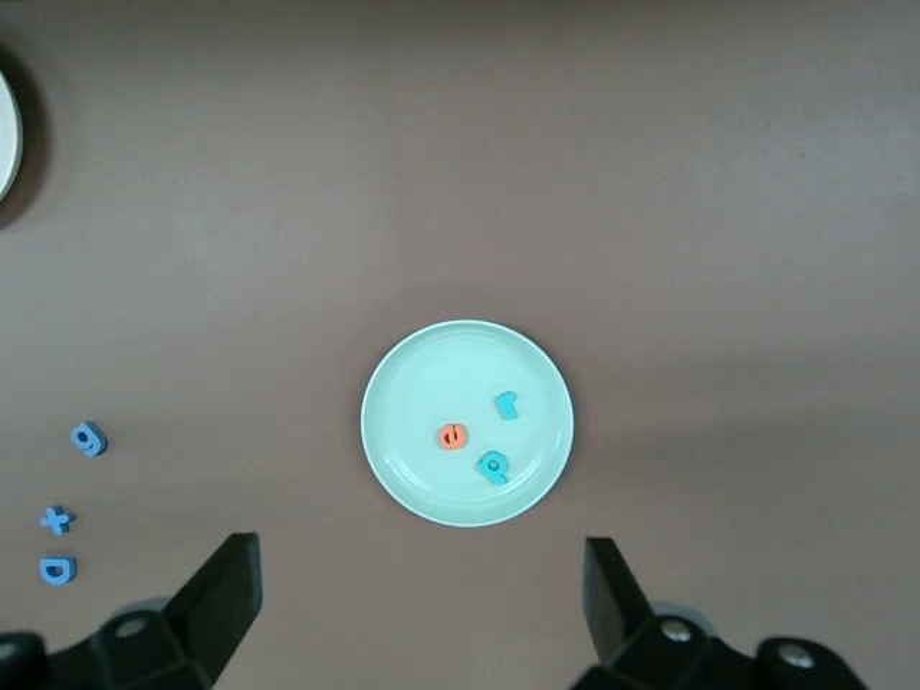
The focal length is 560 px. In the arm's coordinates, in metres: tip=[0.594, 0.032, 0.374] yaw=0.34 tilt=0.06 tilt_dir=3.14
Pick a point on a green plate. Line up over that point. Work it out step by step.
Green plate: at (416, 396)
Going straight down, the gripper lands at: (470, 372)
Offset right in the image ≈ -0.053 m
Offset up in the image ≈ -0.024 m
Image right, in the arm's axes = (cos(yaw), sin(yaw)) = (cos(0.34), sin(0.34)) = (0.943, 0.333)
Image up, in the arm's axes = (-sin(yaw), cos(yaw)) = (-0.333, 0.943)
Move = offset right · image right + offset up · image up = -0.053 · (0.943, 0.333) + (-0.024) · (-0.333, 0.943) = (-0.042, -0.040) m
New position = tip + move = (0.594, 0.032) + (-0.042, -0.040) = (0.552, -0.008) m
Length of the move = √((-0.042)² + (-0.040)²) = 0.058 m
Lined up to begin with (within 0.02 m)? 0.058 ≥ 0.02, so no
